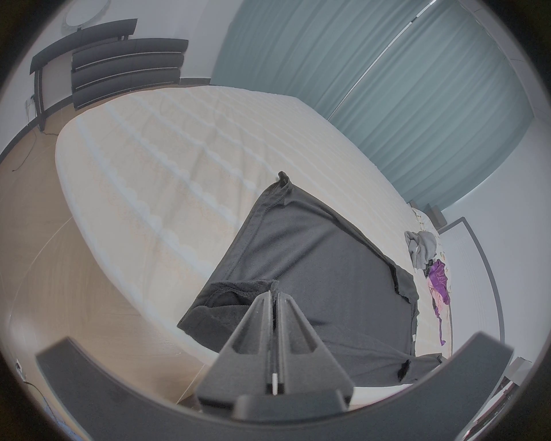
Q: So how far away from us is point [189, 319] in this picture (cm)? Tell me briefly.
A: The depth is 11.0 cm.
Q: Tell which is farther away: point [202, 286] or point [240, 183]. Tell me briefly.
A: Point [240, 183].
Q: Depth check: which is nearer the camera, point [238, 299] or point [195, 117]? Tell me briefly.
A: Point [238, 299] is closest.
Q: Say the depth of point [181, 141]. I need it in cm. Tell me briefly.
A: Roughly 22.7 cm from the viewpoint.
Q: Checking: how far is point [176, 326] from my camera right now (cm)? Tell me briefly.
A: The camera is 11.6 cm from point [176, 326].
